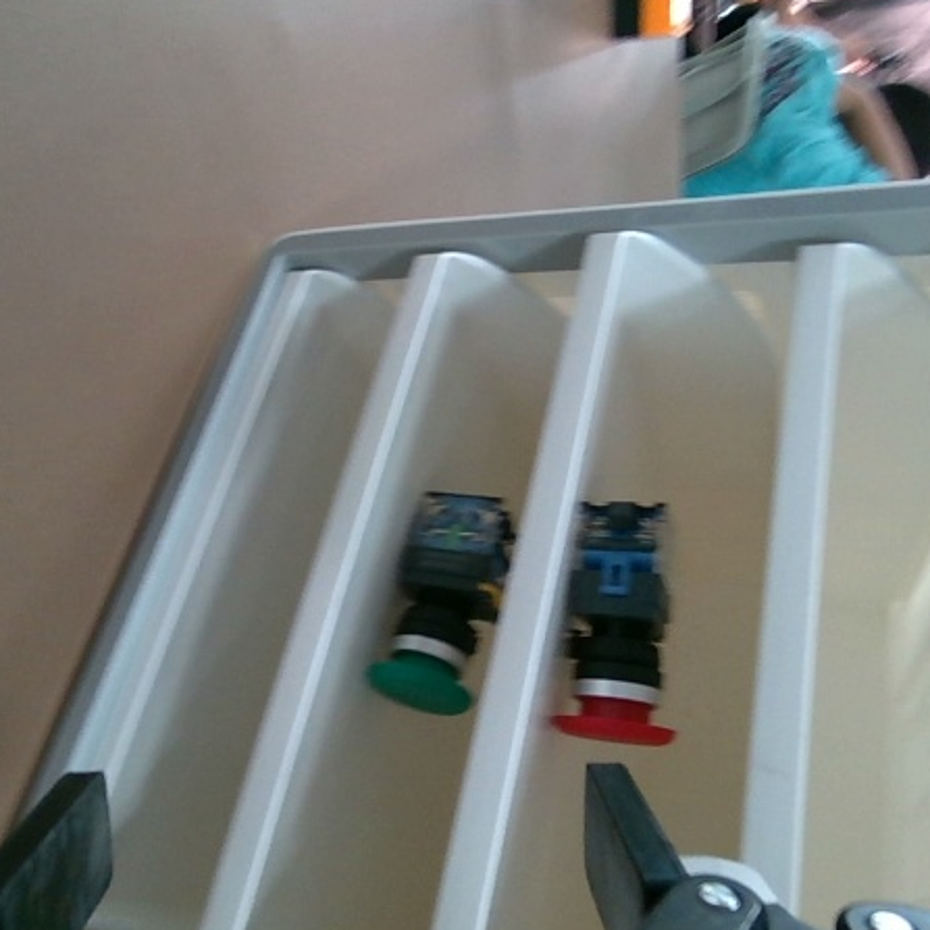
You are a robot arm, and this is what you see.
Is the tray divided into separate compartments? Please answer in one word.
Yes
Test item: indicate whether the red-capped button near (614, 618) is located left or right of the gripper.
right
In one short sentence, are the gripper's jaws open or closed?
The gripper's jaws are open.
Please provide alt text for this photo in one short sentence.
A gripper is positioned over a divided tray holding one green and one red push button in adjacent slots.
